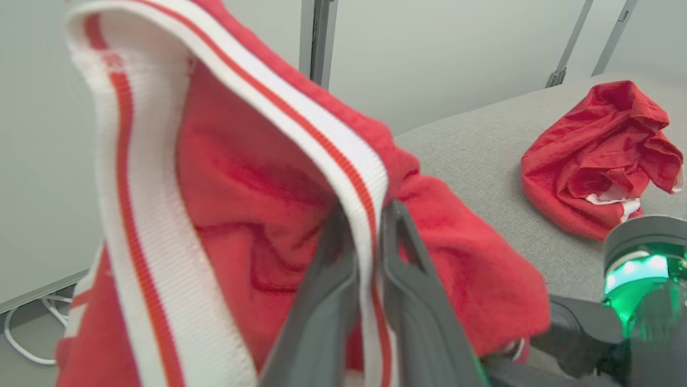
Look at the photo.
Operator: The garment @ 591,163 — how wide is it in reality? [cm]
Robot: 16.1cm
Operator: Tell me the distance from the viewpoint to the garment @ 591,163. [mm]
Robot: 438mm
